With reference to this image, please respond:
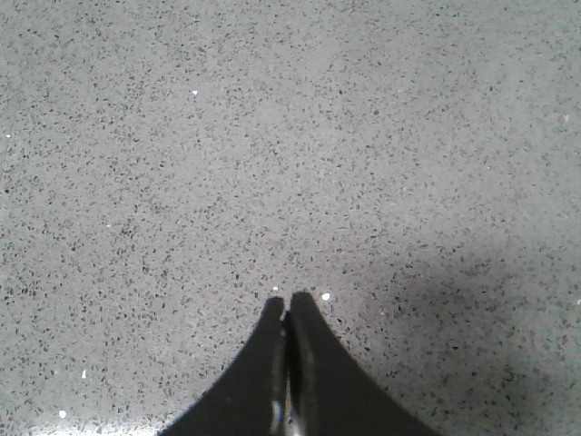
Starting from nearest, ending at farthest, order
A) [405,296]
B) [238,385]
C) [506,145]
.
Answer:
[238,385] < [405,296] < [506,145]

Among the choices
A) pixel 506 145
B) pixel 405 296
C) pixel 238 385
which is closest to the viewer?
pixel 238 385

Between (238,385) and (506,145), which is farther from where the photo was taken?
(506,145)

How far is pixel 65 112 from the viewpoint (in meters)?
0.297

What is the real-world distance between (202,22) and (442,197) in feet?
0.665

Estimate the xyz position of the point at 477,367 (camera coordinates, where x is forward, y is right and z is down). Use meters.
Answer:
(0.229, 0.096, 0.081)

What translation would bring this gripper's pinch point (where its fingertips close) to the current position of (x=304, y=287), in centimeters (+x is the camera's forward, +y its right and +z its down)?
(13.2, 0.6, 1.2)

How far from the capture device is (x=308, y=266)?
0.827 ft

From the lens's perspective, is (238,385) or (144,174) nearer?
(238,385)

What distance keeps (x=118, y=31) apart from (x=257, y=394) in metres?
0.313

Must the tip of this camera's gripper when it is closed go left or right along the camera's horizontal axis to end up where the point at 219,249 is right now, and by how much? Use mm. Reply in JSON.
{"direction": "left", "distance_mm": 43}

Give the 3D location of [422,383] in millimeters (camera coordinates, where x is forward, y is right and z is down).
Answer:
(228, 68, 89)

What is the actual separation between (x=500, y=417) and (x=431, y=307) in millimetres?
60

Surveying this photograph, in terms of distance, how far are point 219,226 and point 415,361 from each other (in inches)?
5.11

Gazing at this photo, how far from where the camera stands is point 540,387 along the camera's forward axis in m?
0.225

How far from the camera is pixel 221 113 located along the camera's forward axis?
0.290 metres

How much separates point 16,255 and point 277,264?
0.153 metres

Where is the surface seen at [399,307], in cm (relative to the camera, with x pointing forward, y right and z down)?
(24.2, 6.0, 5.4)

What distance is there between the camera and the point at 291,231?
0.260m

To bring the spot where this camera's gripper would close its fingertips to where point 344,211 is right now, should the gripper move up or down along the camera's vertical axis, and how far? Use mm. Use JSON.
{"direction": "up", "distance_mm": 30}

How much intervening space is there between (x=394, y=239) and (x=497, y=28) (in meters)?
0.165

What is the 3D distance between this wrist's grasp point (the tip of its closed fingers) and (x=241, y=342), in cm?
13.2

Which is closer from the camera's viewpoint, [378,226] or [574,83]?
[378,226]

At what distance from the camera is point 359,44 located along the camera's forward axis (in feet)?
0.993

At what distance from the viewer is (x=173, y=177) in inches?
10.87

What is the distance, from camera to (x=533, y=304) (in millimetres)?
239

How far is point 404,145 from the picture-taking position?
275mm
